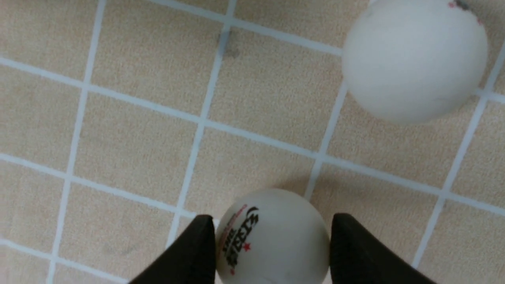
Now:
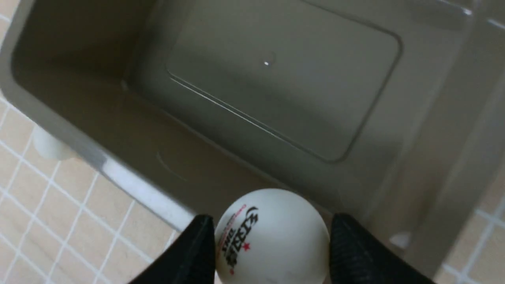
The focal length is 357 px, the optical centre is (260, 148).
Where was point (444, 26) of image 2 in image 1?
out of view
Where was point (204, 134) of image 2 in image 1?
out of view
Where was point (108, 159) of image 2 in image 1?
out of view
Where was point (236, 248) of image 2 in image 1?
moved
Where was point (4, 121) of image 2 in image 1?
out of view
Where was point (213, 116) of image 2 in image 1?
out of view
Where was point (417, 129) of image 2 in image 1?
out of view
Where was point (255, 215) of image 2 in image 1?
moved
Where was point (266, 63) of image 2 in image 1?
out of view
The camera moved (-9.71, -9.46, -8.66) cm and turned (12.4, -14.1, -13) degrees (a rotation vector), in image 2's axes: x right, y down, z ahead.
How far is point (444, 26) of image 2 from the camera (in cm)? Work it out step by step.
Same point in image 1: out of view, so can't triangulate
Depth ≈ 23.8 cm
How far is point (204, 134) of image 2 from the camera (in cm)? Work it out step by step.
Same point in image 1: out of view, so can't triangulate
Depth ≈ 29.3 cm
